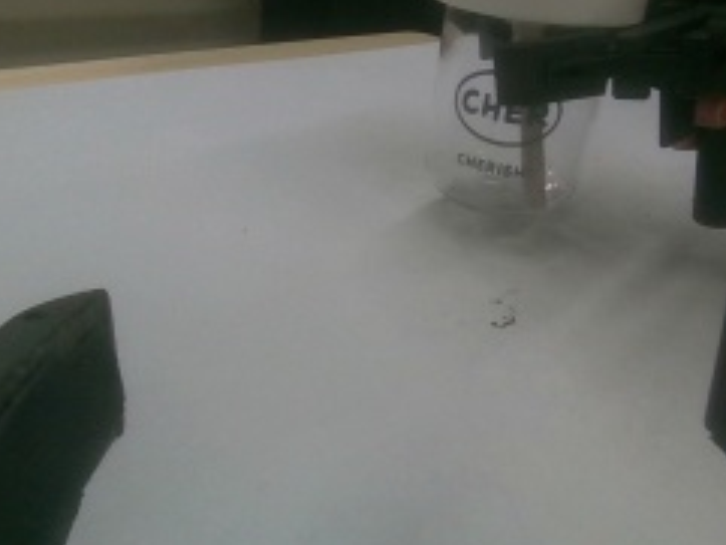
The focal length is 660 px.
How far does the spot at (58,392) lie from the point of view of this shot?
approximately 3.0 inches
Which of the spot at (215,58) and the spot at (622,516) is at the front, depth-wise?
the spot at (622,516)
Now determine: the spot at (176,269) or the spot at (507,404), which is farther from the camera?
the spot at (176,269)
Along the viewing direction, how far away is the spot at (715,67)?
approximately 9.1 inches
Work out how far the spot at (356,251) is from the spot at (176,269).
approximately 3.0 inches
